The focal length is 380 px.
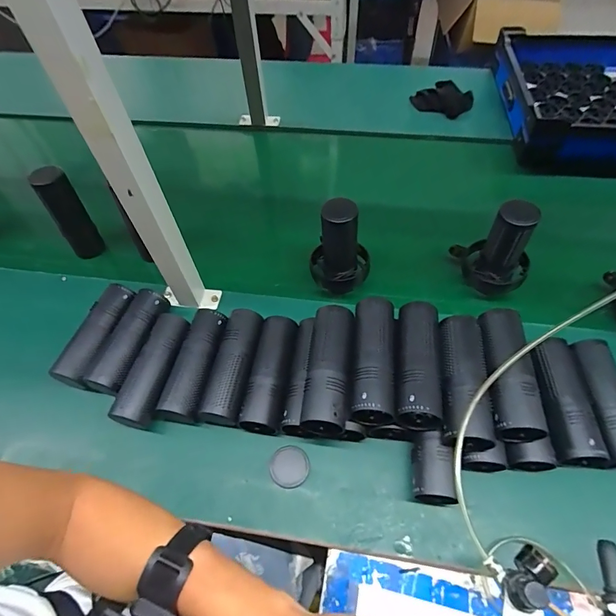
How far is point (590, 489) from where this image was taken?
0.487m

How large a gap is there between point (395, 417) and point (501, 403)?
0.123 metres

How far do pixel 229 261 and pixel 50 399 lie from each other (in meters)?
0.377

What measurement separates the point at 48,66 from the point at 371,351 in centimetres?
44.1

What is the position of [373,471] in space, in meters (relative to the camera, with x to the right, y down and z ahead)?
(0.085, 0.212, 0.498)

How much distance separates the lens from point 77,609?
0.339 metres

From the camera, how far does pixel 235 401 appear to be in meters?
0.511

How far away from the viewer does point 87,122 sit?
0.395 meters

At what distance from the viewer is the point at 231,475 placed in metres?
0.512

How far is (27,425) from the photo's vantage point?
56.5 centimetres

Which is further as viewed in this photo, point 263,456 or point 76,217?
point 76,217

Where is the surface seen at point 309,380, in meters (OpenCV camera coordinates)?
(0.002, 0.088, 0.470)

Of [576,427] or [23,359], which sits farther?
[23,359]

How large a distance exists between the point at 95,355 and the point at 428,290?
57.1 centimetres

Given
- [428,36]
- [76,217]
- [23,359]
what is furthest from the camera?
[428,36]

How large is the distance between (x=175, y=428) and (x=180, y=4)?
70.13 inches

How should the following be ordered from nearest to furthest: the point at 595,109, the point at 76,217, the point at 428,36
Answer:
the point at 76,217 < the point at 595,109 < the point at 428,36

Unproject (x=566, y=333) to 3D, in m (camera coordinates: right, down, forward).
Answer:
(0.391, 0.038, 0.580)

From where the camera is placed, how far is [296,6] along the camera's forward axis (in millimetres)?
1436

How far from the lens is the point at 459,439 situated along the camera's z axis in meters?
0.422

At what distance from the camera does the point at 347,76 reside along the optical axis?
1.241 m

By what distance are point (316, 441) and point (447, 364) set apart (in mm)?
202
